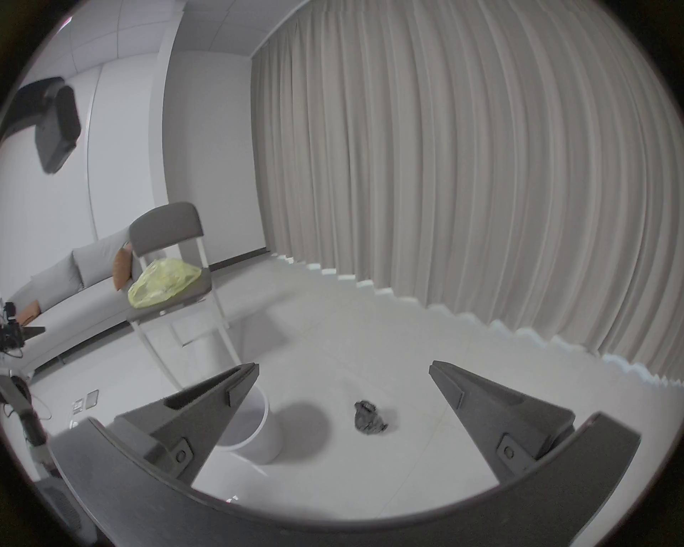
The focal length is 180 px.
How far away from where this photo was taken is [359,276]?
1.503m

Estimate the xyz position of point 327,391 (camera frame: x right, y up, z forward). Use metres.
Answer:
(-0.060, -0.483, 0.680)

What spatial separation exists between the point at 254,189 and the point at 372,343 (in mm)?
2376

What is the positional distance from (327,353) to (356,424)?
41.7 cm

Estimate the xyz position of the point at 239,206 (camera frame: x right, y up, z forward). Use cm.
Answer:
(-132.9, 88.2, 212.6)

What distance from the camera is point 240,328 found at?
106.1 cm

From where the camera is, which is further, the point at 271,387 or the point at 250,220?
the point at 250,220

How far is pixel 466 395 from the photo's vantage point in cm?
6.1

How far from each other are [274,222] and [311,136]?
1.127 meters

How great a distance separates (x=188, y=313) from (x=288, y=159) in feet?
5.496

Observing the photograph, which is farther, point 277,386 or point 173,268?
point 277,386

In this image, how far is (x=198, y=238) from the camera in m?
0.836

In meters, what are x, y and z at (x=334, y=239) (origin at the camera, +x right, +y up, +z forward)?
(-0.059, 0.289, 1.533)

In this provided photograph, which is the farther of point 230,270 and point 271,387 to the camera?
point 230,270

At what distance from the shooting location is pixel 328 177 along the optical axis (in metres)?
1.347

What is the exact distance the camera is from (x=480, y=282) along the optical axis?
35.06 inches

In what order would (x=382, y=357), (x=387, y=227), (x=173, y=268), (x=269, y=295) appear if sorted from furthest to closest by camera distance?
(x=269, y=295) → (x=387, y=227) → (x=382, y=357) → (x=173, y=268)

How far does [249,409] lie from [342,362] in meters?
0.448

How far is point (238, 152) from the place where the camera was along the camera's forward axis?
74.65 inches

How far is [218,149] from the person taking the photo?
1.709m

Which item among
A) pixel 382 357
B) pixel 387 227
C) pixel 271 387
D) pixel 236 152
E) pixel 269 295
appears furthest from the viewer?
pixel 236 152

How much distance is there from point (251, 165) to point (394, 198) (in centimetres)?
203.5

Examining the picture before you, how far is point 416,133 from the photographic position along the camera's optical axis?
839 millimetres
